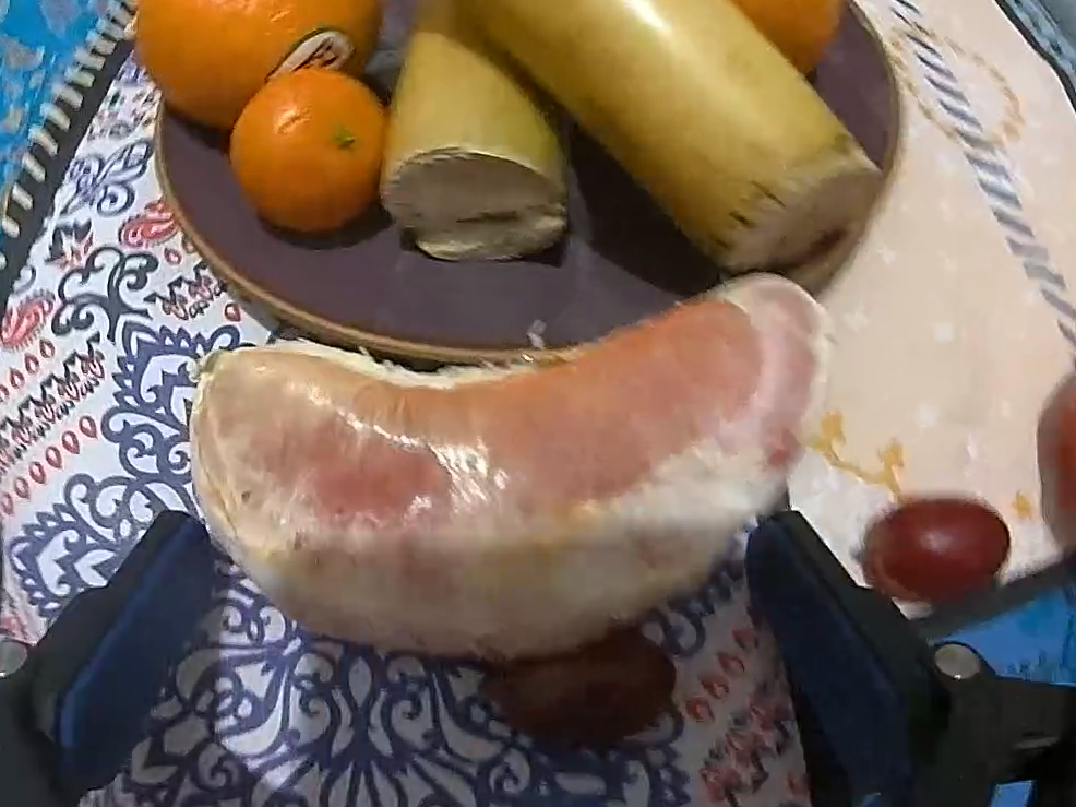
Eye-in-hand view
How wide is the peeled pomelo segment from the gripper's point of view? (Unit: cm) 4 cm.
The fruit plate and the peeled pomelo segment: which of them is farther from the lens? The fruit plate.
